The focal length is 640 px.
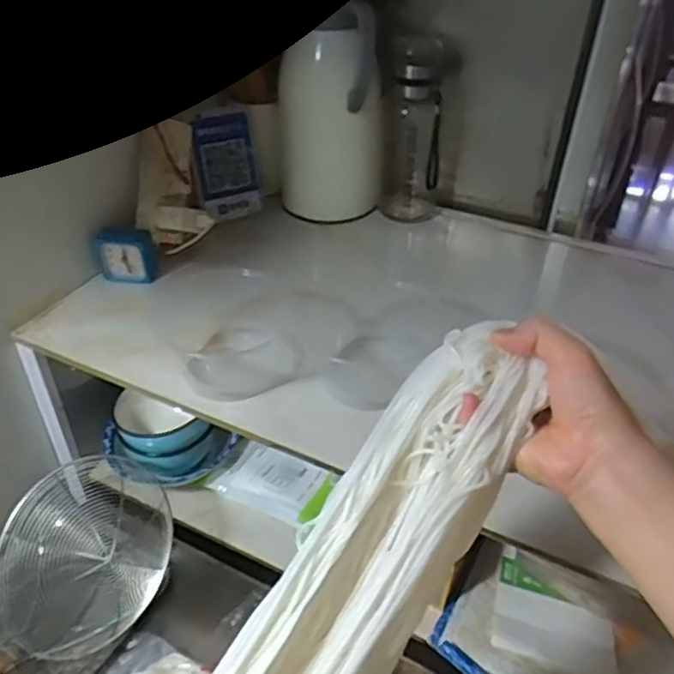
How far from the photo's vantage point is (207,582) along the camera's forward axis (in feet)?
2.434

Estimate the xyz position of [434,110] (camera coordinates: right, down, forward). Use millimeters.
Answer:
(120, -281, 792)

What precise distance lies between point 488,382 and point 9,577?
61.4 centimetres

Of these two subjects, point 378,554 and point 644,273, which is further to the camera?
point 644,273

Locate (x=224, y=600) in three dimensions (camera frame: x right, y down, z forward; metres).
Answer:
(-0.126, 0.296, 0.718)

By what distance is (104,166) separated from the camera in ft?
2.506

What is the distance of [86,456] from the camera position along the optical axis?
2.589 feet

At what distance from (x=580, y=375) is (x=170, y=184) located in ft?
1.820

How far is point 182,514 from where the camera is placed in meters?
0.797

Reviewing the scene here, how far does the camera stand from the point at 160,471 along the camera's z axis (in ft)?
2.585

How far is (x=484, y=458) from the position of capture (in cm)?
37.0

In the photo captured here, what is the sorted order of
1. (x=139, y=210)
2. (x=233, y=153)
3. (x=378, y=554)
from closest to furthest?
(x=378, y=554) < (x=139, y=210) < (x=233, y=153)

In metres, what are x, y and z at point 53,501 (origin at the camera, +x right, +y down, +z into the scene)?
(-0.335, 0.194, 0.757)

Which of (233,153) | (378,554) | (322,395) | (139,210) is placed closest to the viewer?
(378,554)

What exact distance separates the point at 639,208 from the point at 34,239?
2471 mm

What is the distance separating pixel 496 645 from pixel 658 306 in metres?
0.440

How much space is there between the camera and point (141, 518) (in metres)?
0.772

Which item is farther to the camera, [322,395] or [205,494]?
[205,494]

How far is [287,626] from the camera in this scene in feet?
1.175

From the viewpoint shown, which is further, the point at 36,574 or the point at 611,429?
the point at 36,574

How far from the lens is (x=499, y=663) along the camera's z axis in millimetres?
641

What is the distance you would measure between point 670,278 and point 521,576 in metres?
0.380

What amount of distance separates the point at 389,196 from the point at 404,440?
0.555 metres
